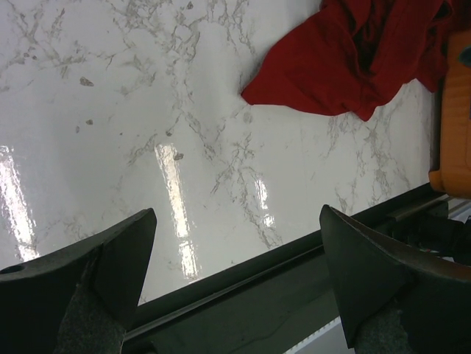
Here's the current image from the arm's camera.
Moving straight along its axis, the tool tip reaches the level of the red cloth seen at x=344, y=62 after 27.2 centimetres.
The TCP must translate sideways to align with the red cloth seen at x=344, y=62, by 13.8 centimetres to the right.
